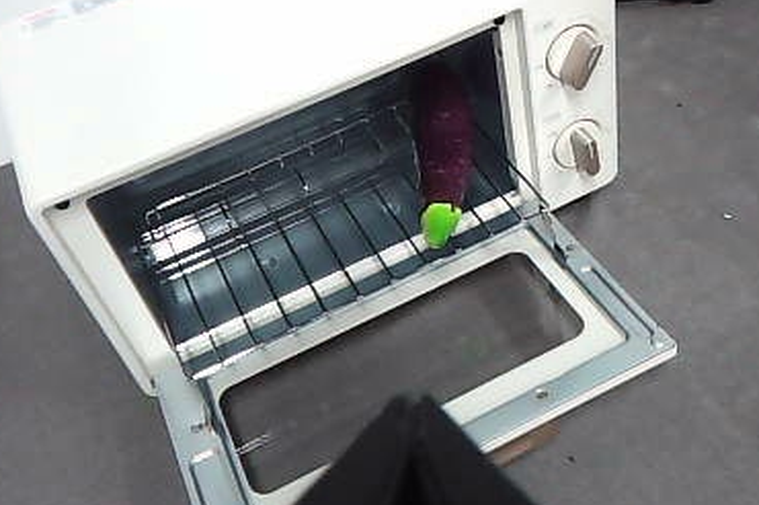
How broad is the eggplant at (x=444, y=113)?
My estimate is 36 mm.
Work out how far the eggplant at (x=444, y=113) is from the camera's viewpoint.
I'd estimate 608 mm.
